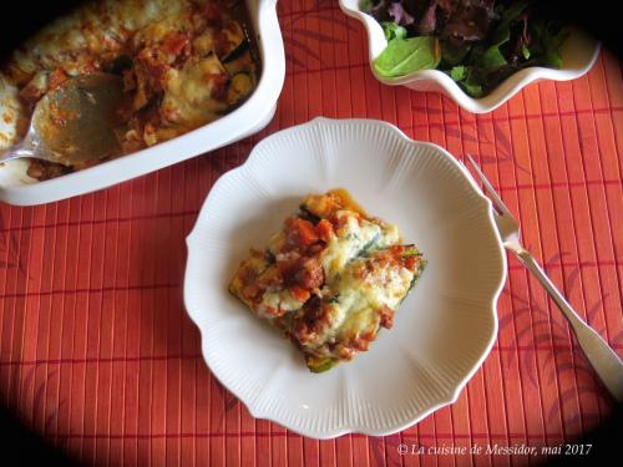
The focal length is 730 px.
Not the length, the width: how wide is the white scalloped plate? Just about 22.8cm.
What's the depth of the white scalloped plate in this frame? Somewhere near 53.0cm.
